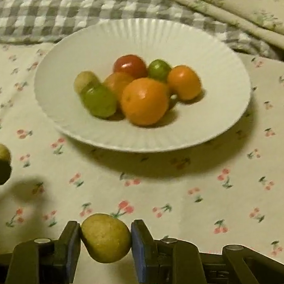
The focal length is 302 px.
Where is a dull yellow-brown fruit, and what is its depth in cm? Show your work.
Location: (105, 238)
Edge pixels: (94, 213), (118, 261)
Size in the image = sqrt((118 - 94)^2 + (261 - 213)^2) = 54 px
Actual size ≈ 2.4 cm
Depth = focal length * actual size / size in the image = 302 * 2.4 / 54 = 13.4 cm
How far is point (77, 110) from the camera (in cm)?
27.5
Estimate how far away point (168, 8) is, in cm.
35.4
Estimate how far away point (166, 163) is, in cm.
25.5
